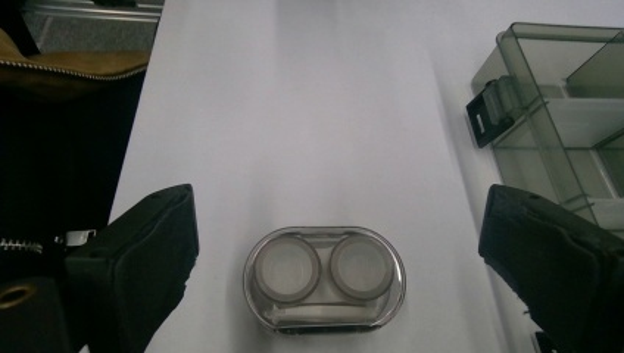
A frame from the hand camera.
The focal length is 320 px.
Find the dark zipped garment. Give the pixel, then the depth in centimetres. Return JSON. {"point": [59, 111], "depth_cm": 23.8}
Compute the depth of pixel [177, 19] in camera coordinates. Give it in centimetres. Return JSON. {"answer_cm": 20.2}
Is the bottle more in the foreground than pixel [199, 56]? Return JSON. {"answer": null}
Find the distance between pixel [299, 203] and the camera. Give it in centimetres. Return JSON. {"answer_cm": 15.6}
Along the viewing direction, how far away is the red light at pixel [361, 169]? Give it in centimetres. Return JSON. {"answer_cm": null}
